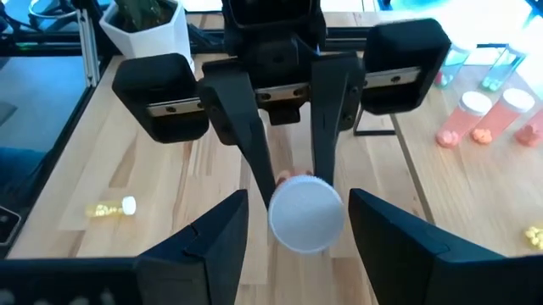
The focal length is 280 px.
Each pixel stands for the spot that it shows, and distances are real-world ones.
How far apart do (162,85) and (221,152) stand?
32.6 centimetres

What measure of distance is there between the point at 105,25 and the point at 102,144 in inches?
8.04

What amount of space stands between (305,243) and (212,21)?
0.755m

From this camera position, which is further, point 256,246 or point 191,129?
point 256,246

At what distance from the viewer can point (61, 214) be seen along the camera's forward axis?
41.0cm

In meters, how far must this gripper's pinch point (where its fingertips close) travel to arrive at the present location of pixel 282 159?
0.364

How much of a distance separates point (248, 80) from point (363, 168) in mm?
358

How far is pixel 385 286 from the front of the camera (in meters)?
0.079

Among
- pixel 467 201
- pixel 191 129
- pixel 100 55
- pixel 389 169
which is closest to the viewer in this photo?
pixel 191 129

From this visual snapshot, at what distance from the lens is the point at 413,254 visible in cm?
6.5

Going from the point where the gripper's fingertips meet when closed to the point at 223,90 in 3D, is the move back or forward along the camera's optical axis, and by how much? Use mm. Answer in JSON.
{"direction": "forward", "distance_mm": 42}

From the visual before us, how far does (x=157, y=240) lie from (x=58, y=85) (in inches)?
17.32

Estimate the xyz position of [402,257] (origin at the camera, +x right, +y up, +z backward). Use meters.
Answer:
(0.032, -0.027, -0.069)

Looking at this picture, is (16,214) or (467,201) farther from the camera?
(16,214)

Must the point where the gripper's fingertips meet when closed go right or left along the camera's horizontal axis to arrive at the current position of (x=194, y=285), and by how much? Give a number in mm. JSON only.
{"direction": "left", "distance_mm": 26}

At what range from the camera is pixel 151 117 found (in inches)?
7.11

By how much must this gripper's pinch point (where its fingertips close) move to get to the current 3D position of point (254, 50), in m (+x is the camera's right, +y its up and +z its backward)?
(-0.023, 0.077, -0.047)

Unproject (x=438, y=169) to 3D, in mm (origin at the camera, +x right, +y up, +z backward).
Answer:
(171, -17, -290)

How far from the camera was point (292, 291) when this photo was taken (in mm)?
354

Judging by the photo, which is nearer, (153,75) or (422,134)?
(153,75)

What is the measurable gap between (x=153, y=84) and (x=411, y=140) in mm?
273

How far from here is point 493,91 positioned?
14.10 inches

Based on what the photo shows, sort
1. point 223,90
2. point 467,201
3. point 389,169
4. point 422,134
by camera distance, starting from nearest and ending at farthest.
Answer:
point 223,90, point 467,201, point 422,134, point 389,169

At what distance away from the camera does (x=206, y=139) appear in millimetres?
498

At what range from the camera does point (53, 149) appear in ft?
1.582

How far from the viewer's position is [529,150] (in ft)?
0.998

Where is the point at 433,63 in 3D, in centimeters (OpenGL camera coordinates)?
(9.6, 5.5, -16.7)
